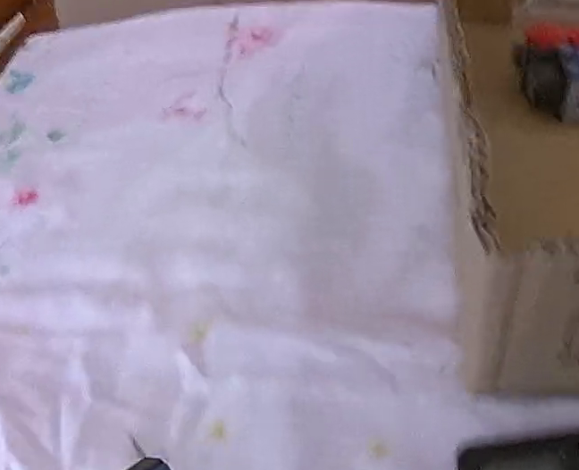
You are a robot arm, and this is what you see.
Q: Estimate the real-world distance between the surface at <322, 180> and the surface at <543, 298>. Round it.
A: approx. 14 cm
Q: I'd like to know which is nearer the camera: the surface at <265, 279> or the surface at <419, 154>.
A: the surface at <265, 279>
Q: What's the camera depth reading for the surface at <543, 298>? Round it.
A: approx. 17 cm
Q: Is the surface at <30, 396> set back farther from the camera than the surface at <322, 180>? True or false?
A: false
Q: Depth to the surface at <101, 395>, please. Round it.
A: approx. 23 cm
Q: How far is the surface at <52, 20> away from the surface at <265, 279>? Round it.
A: approx. 33 cm
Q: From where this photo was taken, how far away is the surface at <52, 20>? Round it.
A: approx. 47 cm
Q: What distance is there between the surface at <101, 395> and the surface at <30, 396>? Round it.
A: approx. 3 cm
